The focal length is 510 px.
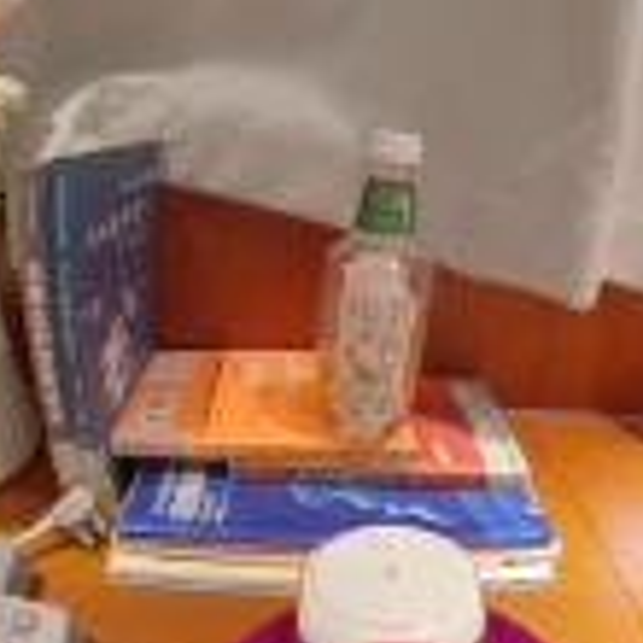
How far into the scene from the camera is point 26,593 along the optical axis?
0.805ft

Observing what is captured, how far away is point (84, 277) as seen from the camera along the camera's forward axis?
27.6 cm

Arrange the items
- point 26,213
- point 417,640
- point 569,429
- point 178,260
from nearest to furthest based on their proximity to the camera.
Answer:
point 417,640 → point 26,213 → point 178,260 → point 569,429

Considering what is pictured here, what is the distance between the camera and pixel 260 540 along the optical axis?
0.29 metres

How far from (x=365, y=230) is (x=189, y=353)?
0.22 metres

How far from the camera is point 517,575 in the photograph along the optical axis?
11.19 inches

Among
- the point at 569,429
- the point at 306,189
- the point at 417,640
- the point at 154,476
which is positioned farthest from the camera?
the point at 569,429

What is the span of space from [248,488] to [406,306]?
0.16 m

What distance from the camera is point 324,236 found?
1.436ft

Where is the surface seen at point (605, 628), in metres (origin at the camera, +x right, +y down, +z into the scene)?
(0.179, 0.191, 0.245)

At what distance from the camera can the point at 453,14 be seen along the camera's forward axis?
33.5 cm

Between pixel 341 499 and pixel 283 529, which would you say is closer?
pixel 283 529

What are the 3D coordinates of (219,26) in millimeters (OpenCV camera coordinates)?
(-97, -265, 391)

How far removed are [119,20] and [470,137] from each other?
1.078ft

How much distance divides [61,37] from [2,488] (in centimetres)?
40.1

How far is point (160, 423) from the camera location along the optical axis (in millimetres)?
348

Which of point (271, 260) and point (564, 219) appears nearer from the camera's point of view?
point (564, 219)

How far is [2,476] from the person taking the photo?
13.26 inches

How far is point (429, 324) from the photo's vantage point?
1.575 feet

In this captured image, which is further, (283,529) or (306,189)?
(306,189)

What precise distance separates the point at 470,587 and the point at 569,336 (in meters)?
0.43

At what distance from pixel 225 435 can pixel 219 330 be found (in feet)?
0.48

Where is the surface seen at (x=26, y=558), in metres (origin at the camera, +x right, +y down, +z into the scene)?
(-0.207, 0.147, 0.276)
